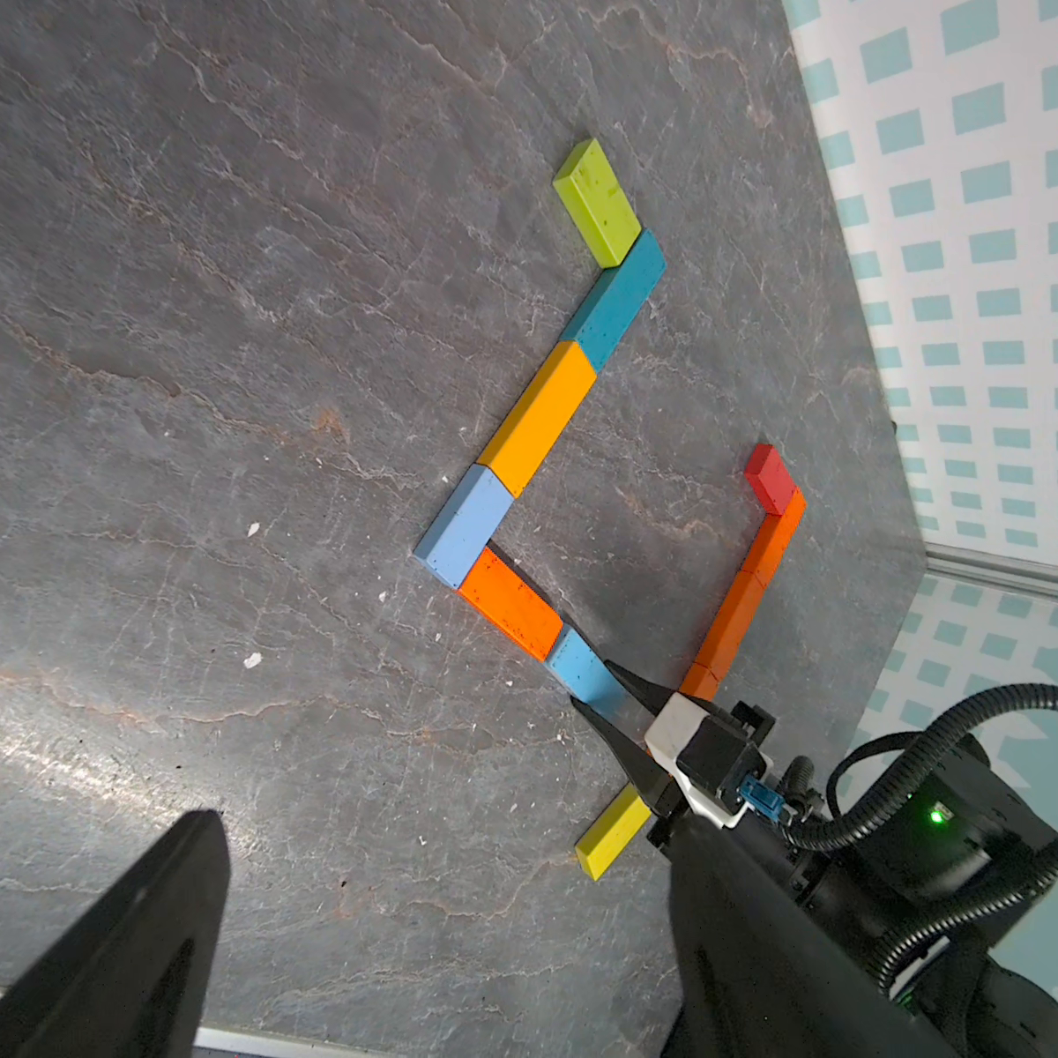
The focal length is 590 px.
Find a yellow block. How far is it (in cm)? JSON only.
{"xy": [532, 428], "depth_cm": 33.9}
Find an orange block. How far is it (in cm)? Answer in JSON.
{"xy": [491, 589], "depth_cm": 34.2}
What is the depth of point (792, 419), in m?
0.537
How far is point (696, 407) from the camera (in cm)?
44.9
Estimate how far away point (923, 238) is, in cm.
54.0
